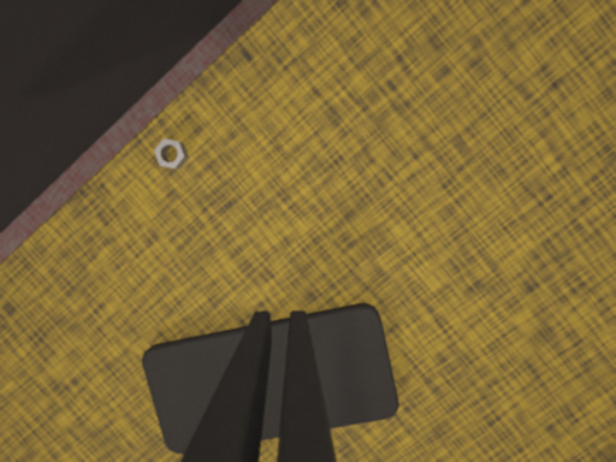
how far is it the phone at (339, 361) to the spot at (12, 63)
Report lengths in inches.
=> 25.0 in
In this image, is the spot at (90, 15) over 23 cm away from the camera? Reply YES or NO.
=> YES
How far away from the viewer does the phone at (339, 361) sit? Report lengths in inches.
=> 8.8 in
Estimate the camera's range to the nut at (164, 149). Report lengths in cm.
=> 21.8 cm
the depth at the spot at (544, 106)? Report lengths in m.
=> 0.206 m
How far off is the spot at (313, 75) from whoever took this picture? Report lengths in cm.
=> 21.2 cm
